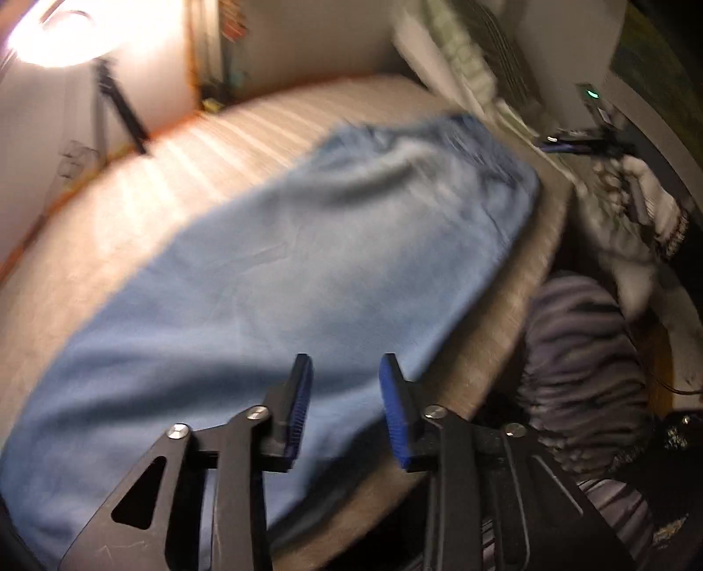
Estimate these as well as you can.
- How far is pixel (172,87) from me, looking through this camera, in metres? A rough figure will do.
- Estimated at 0.30 metres.
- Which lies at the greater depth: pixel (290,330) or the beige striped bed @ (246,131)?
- It's the beige striped bed @ (246,131).
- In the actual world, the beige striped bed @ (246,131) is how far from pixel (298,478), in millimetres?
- roughly 472 millimetres
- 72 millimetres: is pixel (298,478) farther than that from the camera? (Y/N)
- Y
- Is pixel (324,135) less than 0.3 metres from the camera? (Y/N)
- N
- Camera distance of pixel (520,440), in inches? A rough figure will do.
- About 2 inches.
